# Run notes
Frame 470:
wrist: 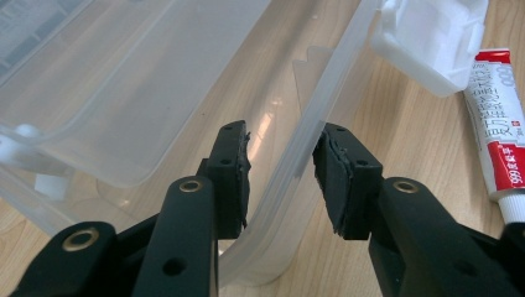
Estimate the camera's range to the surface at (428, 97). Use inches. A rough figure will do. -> The surface at (428, 97) sits about 8 inches away.
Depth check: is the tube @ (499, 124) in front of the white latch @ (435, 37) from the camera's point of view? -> No.
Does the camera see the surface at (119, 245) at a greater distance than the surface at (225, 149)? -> No.
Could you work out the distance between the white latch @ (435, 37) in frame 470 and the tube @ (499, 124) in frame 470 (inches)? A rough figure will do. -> About 3 inches, straight-line.
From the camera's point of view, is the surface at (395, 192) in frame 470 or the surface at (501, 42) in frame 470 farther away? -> The surface at (501, 42) in frame 470.
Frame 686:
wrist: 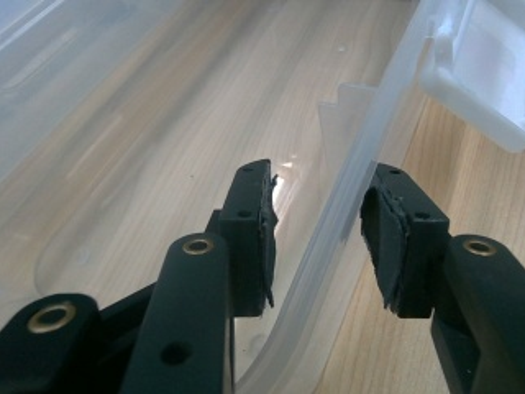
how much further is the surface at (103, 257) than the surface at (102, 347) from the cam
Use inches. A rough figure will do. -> Roughly 5 inches.
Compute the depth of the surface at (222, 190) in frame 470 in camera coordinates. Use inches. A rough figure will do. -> 3 inches, roughly.
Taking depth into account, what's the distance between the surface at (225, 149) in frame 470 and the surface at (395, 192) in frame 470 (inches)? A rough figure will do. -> It comes to 2 inches.
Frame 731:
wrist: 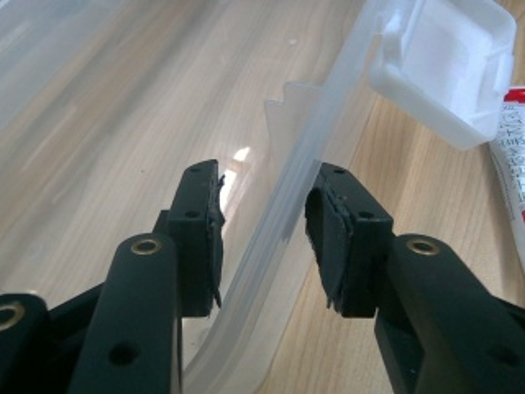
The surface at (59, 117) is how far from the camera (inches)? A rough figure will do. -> Close to 10 inches.
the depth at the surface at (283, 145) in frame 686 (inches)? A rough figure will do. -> It's about 9 inches away.
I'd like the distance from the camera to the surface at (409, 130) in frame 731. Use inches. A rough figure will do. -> It's about 8 inches away.
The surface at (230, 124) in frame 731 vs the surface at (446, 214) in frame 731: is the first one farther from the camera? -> Yes.
